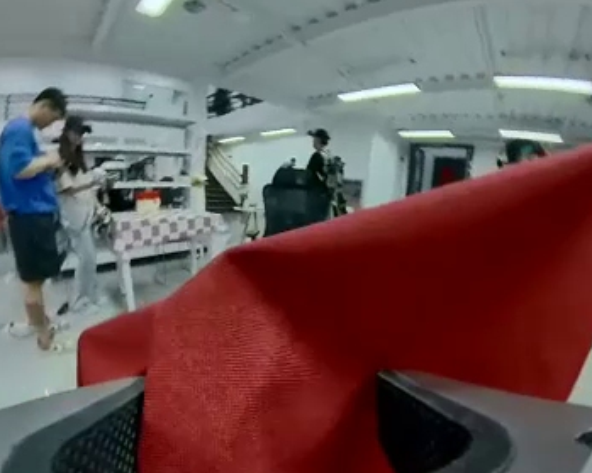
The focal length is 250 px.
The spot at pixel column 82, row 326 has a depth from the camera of 1.43 meters.
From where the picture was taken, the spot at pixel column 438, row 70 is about 3.03 meters away.
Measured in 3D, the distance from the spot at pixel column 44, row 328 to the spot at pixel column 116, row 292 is 0.91 meters.
